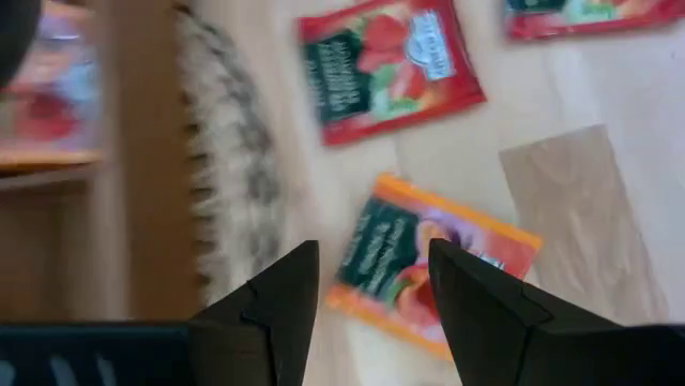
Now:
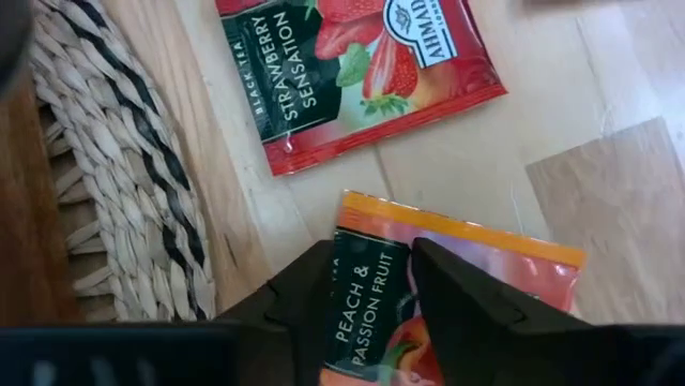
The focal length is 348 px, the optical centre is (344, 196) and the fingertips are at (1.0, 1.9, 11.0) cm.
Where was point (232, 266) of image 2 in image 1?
[294, 206]
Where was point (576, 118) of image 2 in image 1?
[539, 122]
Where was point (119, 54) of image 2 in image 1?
[236, 68]
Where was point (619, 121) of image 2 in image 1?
[571, 125]
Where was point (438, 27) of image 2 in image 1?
[442, 55]
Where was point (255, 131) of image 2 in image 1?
[317, 117]
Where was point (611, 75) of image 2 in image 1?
[567, 94]
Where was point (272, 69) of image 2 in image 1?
[332, 77]
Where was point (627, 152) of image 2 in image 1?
[576, 148]
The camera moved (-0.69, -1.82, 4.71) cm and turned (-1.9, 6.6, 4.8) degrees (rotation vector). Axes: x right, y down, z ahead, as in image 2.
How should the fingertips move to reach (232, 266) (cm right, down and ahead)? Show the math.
Same point in image 1: (294, 206)
Lens distortion: small
Without the rotation = (294, 206) rotated by (1.9, -6.6, -4.8) degrees = (253, 201)
Disparity in y = 201 - 266 = -65 px
Pixels from centre = 201 - 196 = 5 px
Depth = (focal length * move down - pixels from centre * move ahead) / disparity = (348 * (-1.82) - 5 * 4.71) / (-65) = (-633.36 - 23.55) / (-65) = -656.91 / (-65) = 10.1 cm
Right of the camera = (x - centre x) * depth / focal length = (232 - 344) * 10.1 / 348 = -3.3 cm
Down from the camera = (y - centre y) * depth / focal length = (266 - 196) * 10.1 / 348 = 2.0 cm
From the fingertips = (right, down, depth) - fingertips = (-3.3, 2.0, 10.1) - (1.0, 1.9, 11.0) = (-4.3, 0.1, -0.9) cm
Between the fingers? maybe
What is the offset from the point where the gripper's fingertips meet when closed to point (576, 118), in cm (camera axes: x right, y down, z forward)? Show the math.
Same point in image 1: (539, 122)
Lens distortion: small
Without the rotation = (539, 122) rotated by (1.9, -6.6, -4.8) degrees = (484, 100)
Disparity in x = 484 - 576 = -92 px
Pixels from centre = 484 - 344 = 140 px
Depth = (focal length * move right - pixels from centre * move ahead) / disparity = (348 * (-0.69) - 140 * 4.71) / (-92) = (-240.12 - 659.4) / (-92) = -899.52 / (-92) = 9.8 cm
Right of the camera = (x - centre x) * depth / focal length = (576 - 344) * 9.8 / 348 = 6.5 cm
Down from the camera = (y - centre y) * depth / focal length = (118 - 196) * 9.8 / 348 = -2.2 cm
From the fingertips = (right, down, depth) - fingertips = (6.5, -2.2, 9.8) - (1.0, 1.9, 11.0) = (5.5, -4.1, -1.2) cm
Between the fingers? no
